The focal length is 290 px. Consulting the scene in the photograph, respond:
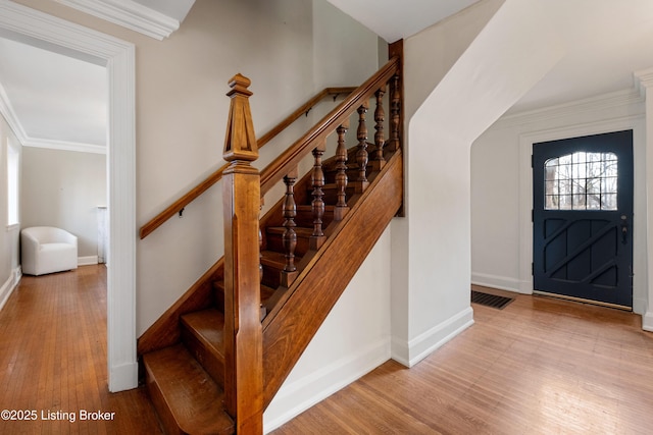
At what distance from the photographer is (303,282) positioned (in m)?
1.56

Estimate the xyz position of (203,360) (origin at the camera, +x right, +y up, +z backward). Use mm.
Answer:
(-705, -819, -1686)

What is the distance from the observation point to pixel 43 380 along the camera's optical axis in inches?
75.0

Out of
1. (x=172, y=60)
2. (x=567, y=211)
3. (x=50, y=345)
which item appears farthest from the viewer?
(x=567, y=211)

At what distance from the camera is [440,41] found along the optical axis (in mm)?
1963

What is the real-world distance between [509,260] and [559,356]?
1.94m

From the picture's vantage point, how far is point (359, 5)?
1.84 metres

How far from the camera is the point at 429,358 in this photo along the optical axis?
2252mm

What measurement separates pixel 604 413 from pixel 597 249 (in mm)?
2520

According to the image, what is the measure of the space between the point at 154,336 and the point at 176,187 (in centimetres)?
99

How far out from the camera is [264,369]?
55.2 inches

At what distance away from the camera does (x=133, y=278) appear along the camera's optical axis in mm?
1825

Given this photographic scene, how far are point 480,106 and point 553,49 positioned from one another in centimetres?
66

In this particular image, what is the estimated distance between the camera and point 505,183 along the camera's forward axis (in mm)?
4047

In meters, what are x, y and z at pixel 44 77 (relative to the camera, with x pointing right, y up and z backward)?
(-2.97, 1.47, -3.09)

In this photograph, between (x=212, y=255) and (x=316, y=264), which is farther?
(x=212, y=255)

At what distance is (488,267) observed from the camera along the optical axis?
4219 millimetres

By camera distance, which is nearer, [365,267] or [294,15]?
[365,267]

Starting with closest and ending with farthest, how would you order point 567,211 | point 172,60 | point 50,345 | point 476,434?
point 476,434
point 172,60
point 50,345
point 567,211

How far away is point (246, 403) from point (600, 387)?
7.19 feet

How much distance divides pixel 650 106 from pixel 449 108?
2.21 metres

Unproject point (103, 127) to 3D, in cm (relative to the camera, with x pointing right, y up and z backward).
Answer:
(-375, 151, -495)
